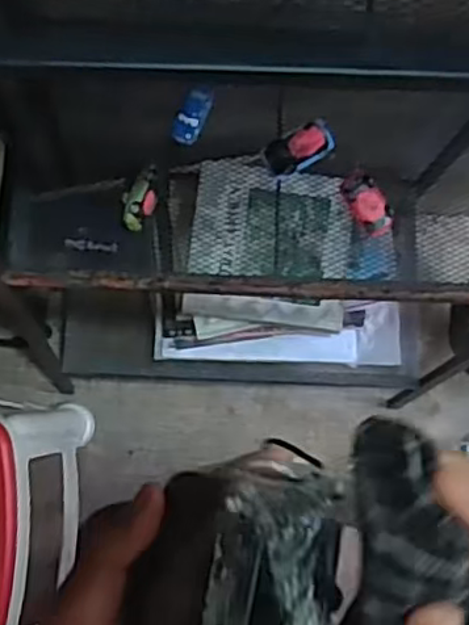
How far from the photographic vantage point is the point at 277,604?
28.2 cm

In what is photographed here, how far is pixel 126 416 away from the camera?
1358mm

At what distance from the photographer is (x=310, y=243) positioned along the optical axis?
113.0 centimetres

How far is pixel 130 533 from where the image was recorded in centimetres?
28.0

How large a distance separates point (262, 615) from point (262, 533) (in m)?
0.028

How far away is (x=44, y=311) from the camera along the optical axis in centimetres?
136.1

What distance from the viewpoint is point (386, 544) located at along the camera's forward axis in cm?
24.3

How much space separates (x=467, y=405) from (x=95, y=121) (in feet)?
2.635

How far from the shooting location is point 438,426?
1.375m

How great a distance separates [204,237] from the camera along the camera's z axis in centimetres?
113.7

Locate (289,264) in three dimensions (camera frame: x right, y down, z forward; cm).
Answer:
(7.6, -6.8, 112.8)

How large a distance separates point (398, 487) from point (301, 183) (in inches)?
34.94

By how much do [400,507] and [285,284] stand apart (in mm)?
536

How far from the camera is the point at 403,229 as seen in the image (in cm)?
125.0

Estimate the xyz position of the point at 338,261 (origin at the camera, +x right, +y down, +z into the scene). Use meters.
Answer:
(0.146, -0.072, 1.141)

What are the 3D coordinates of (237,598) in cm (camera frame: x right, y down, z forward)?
(0.0, 9.8, 27.2)
